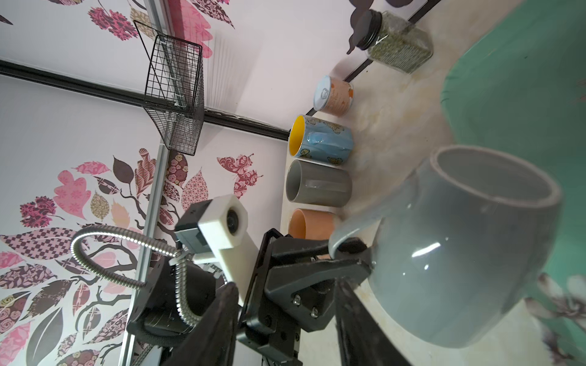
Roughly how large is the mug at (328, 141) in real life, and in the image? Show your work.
Actual span ≈ 13.8 cm
Edge pixels: (290, 134), (353, 146)
Apparent span = √((353 − 290)² + (146 − 134)²) = 64 px
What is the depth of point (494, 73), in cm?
21.5
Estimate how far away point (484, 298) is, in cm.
10.2
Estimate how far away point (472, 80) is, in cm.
23.3
